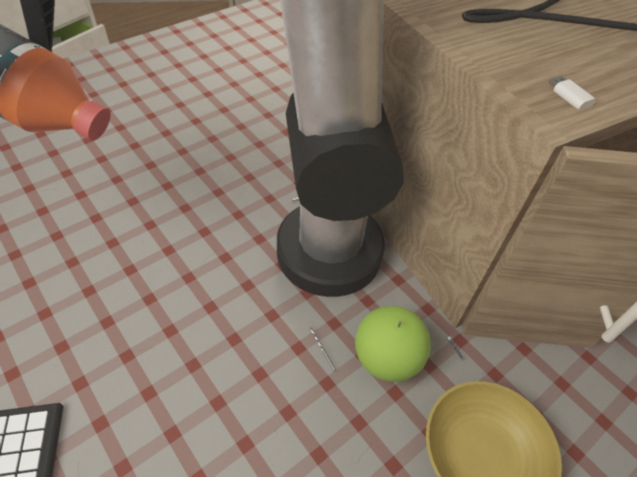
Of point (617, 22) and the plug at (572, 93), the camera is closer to the plug at (572, 93).
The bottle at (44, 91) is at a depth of 39 cm.
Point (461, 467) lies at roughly 50 cm from the camera.
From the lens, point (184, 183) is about 73 cm away.
